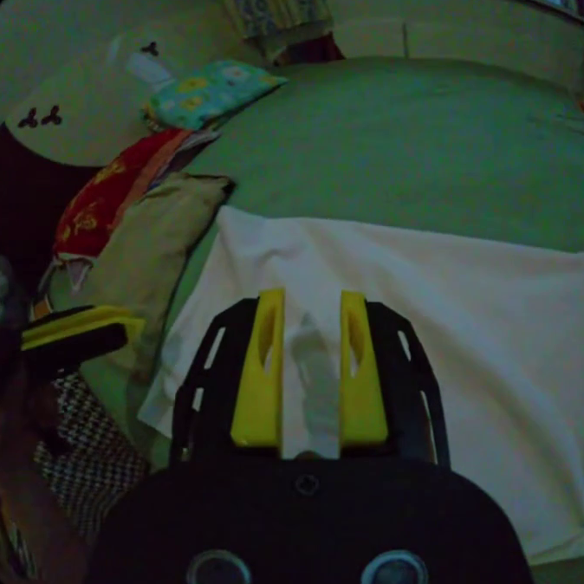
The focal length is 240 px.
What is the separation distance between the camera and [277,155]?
646 mm

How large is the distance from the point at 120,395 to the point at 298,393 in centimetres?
43.0

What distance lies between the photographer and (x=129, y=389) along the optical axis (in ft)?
1.42

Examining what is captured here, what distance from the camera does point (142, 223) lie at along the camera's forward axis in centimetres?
58.2

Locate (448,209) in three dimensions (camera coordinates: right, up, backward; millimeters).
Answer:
(265, 146, -354)

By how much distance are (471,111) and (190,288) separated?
37.20 inches

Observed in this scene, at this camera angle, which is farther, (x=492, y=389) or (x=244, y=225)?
(x=244, y=225)

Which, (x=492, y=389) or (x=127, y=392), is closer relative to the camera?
(x=492, y=389)

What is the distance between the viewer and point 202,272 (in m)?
0.47

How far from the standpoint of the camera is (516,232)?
0.936ft

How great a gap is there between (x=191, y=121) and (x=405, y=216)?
112.1 cm

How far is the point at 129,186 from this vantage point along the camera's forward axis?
0.83 m

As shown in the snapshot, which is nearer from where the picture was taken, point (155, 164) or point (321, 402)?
point (321, 402)

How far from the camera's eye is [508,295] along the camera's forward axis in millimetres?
243

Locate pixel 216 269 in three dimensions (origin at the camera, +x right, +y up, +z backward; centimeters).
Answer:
(-14.4, 4.2, -45.6)

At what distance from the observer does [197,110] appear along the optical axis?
3.220 feet

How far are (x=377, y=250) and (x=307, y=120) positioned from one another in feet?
2.20

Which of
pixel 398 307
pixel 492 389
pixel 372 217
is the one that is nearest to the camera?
pixel 492 389

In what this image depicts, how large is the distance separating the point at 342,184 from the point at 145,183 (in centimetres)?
82.0

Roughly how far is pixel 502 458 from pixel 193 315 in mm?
503

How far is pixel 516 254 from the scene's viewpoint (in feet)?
0.85

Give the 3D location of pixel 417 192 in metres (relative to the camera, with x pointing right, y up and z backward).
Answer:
(0.227, 0.186, -0.396)

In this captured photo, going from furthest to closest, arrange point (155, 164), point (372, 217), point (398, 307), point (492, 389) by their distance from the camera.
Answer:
point (155, 164) → point (372, 217) → point (398, 307) → point (492, 389)
